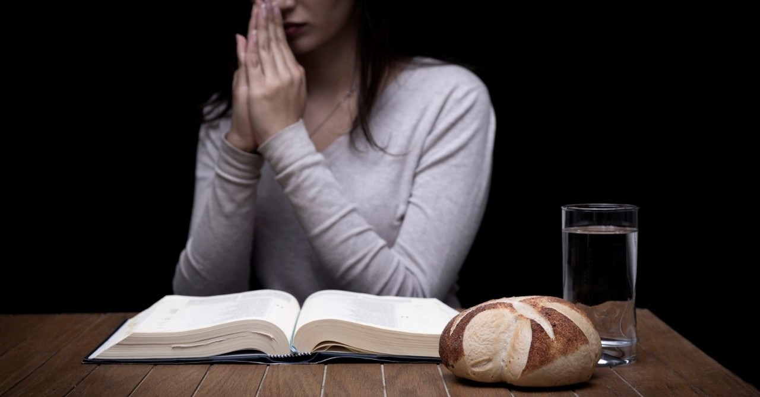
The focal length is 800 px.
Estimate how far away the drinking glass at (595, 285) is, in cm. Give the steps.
Endpoints: (599, 203), (599, 363)
Actual span: about 18.1 cm
Apparent span = 363 - 203 = 160 px
Depth = focal length * actual span / apparent span = 800 * 18.1 / 160 = 90.5 cm
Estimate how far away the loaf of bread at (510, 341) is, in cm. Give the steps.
Endpoints: (438, 343), (601, 343)
Actual span: about 16.6 cm
Apparent span = 601 - 438 = 163 px
Depth = focal length * actual span / apparent span = 800 * 16.6 / 163 = 81.5 cm
